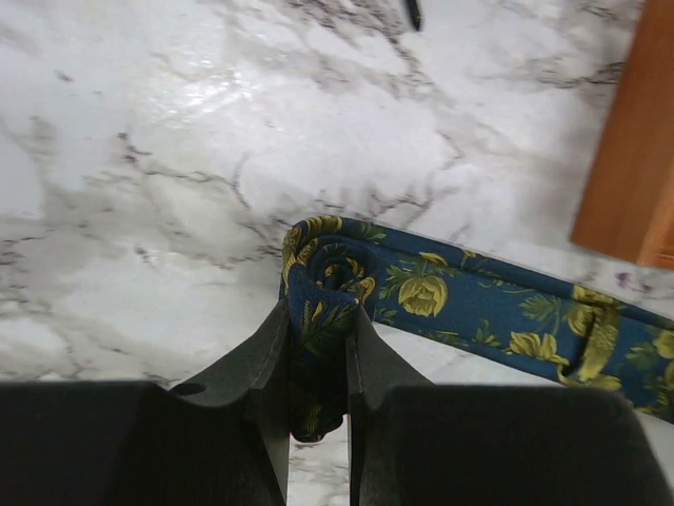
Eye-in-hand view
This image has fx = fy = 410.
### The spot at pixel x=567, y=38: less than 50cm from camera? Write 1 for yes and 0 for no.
1

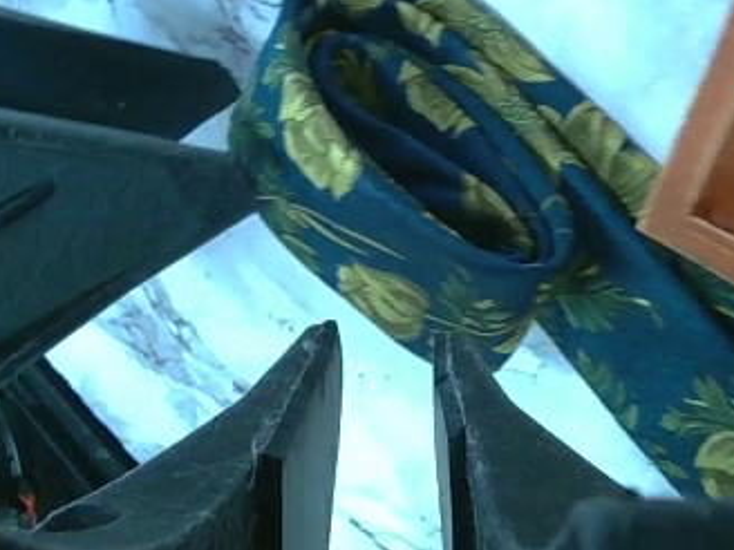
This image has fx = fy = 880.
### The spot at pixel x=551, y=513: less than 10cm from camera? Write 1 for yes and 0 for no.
1

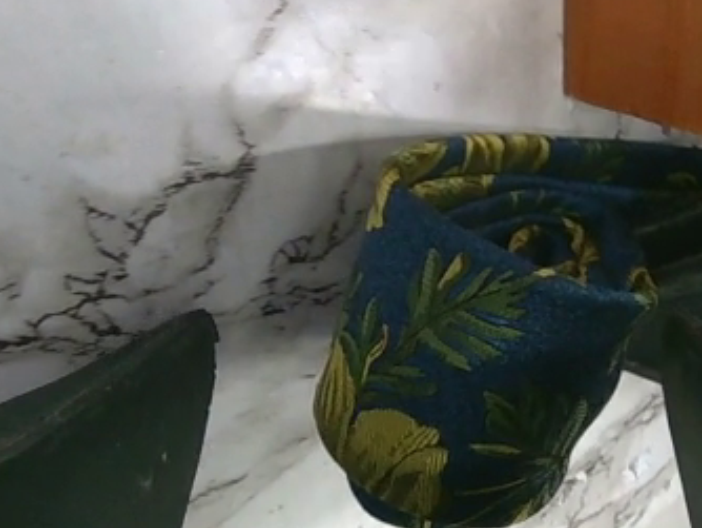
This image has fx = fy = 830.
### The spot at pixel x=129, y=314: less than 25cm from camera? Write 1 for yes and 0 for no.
1

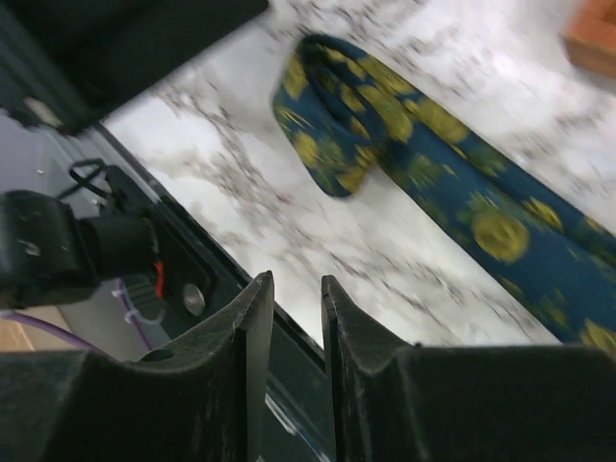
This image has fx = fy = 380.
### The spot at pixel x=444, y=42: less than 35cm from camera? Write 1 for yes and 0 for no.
1

